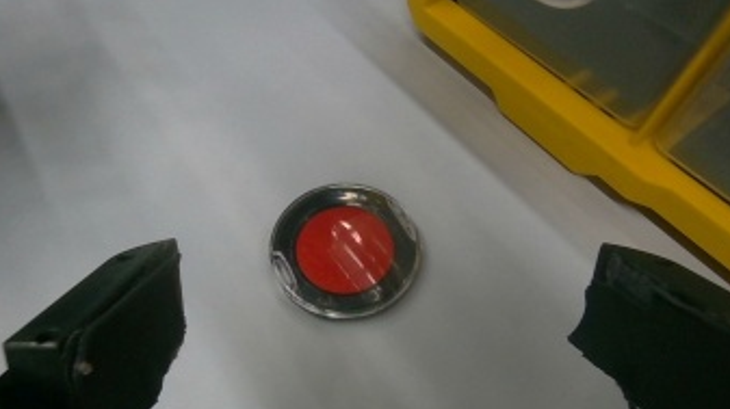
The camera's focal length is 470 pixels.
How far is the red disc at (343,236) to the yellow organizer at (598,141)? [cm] Roughly 11.3 centimeters
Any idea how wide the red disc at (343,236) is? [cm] Roughly 3.9 centimeters
